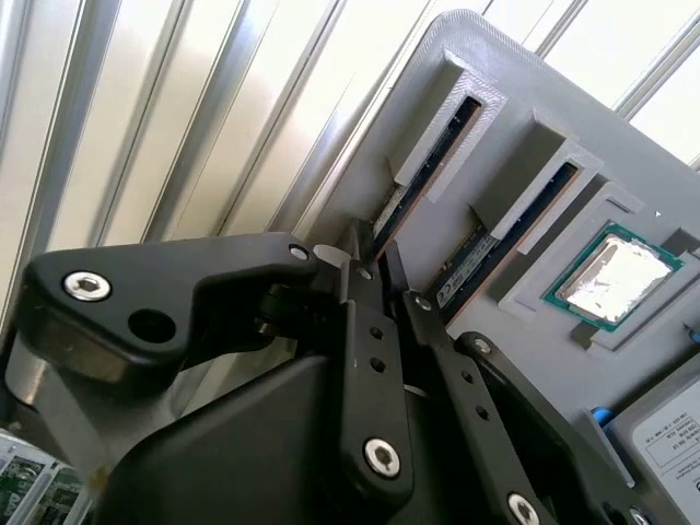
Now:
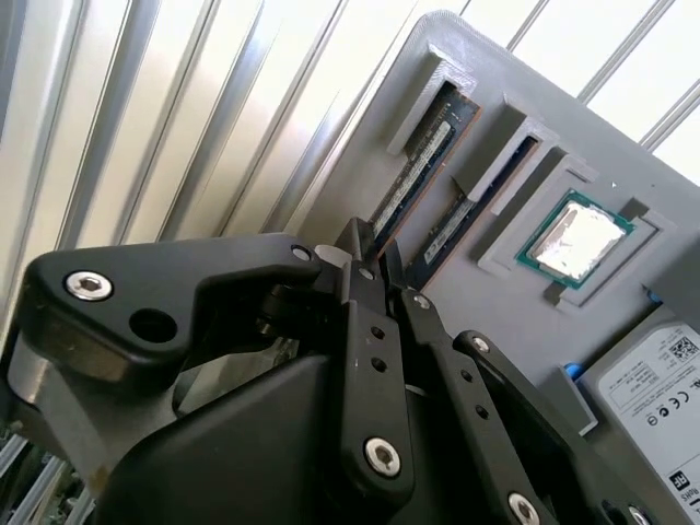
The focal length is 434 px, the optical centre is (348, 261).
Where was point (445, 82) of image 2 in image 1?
[467, 98]
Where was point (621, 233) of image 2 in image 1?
[667, 270]
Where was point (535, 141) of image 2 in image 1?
[575, 169]
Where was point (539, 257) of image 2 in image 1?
[570, 298]
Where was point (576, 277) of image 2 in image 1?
[612, 319]
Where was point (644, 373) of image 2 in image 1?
[689, 428]
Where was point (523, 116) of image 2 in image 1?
[560, 139]
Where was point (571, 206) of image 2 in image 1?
[610, 240]
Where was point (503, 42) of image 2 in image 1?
[531, 46]
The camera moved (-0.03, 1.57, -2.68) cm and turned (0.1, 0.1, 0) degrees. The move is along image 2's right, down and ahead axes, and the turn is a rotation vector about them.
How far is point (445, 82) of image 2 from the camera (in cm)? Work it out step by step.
Same point in image 1: (467, 98)
Lens distortion: small
Without the rotation = (467, 98) rotated by (-0.1, -0.1, 0) degrees = (466, 99)
Parallax in x = 466 - 445 = 21 px
Pixels from centre = 466 - 348 = 118 px
Depth = (focal length × move right - pixels from centre × move ahead) / parallax = (434 × (-0.03) - 118 × (-2.68)) / 21 = (-13.02 - (-316.24)) / 21 = 303.22 / 21 = 14.4 cm
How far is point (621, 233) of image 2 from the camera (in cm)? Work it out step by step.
Same point in image 1: (667, 270)
Lens distortion: small
Without the rotation = (667, 270) rotated by (-0.1, -0.1, 0) degrees = (666, 271)
Parallax in x = 666 - 621 = 45 px
Pixels from centre = 666 - 348 = 318 px
Depth = (focal length × move right - pixels from centre × move ahead) / parallax = (434 × (-0.03) - 318 × (-2.68)) / 45 = (-13.02 - (-852.24)) / 45 = 839.22 / 45 = 18.6 cm
